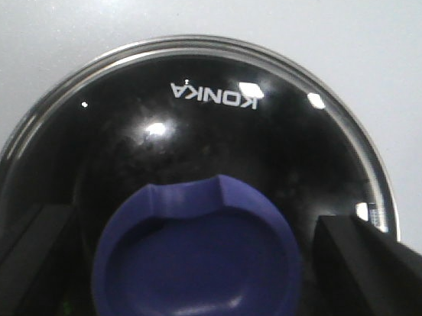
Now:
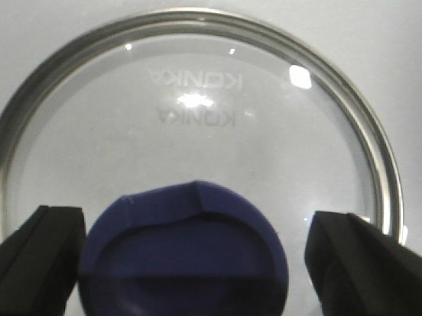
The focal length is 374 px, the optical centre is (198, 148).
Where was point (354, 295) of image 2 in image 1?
on the gripper
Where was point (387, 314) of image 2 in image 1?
on the gripper
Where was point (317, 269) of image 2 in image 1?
on the gripper
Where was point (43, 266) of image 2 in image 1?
on the gripper
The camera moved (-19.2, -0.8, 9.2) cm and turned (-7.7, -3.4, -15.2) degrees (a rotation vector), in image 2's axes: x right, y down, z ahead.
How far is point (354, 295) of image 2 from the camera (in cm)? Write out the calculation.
Match in image 1: it moves with the camera, so can't triangulate
Depth by eye ~ 7.8 cm
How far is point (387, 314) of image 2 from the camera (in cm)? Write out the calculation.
Match in image 1: it moves with the camera, so can't triangulate
Depth by eye ~ 7.2 cm
